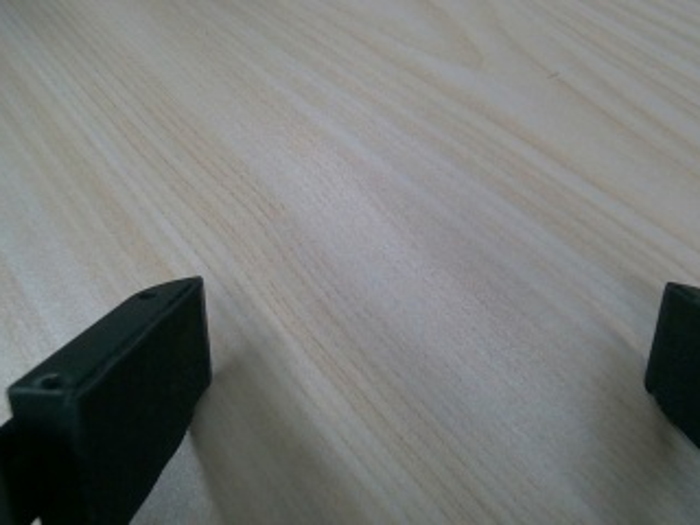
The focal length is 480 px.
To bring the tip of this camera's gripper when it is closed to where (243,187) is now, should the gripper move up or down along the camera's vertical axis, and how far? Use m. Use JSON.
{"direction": "up", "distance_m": 0.028}

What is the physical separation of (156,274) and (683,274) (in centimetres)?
12.2

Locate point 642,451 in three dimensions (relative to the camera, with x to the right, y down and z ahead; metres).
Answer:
(0.057, 0.037, 0.088)

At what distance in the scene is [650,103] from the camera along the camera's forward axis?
12.8cm

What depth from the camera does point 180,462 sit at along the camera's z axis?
0.307ft

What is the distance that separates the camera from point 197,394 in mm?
90

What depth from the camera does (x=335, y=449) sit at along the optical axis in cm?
9.3

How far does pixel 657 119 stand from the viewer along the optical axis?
0.12 m

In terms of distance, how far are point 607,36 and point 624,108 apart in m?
0.03

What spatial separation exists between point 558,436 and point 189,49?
14.6cm

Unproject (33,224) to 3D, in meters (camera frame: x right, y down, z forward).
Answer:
(-0.078, -0.009, 0.122)

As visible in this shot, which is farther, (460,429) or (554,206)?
(554,206)

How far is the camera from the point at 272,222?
0.12 m

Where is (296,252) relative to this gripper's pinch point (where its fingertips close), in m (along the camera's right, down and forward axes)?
(-0.028, -0.011, 0.002)

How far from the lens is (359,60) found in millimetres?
142

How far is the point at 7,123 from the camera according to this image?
0.454ft

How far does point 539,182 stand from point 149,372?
9.8 centimetres

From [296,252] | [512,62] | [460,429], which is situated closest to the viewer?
[460,429]

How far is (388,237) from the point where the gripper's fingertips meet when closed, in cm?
1.6

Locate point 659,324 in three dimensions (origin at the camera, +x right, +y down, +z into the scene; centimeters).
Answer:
(5.5, 1.1, 8.0)

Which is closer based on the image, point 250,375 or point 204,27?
point 250,375

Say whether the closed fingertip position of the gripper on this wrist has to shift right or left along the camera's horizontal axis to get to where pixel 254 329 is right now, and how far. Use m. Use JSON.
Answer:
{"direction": "left", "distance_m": 0.037}

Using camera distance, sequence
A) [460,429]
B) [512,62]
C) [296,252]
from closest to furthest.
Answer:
[460,429]
[296,252]
[512,62]

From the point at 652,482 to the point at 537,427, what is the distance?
0.075 feet

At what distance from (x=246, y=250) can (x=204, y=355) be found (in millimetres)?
34

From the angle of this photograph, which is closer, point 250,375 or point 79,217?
point 250,375

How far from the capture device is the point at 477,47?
0.464 ft
